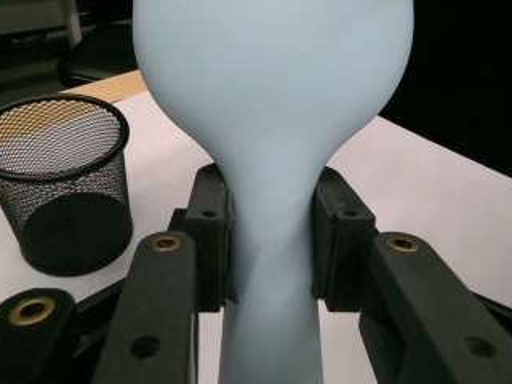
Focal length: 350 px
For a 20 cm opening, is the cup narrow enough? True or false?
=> True
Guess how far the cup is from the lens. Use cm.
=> 25.2
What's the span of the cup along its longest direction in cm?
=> 12.6
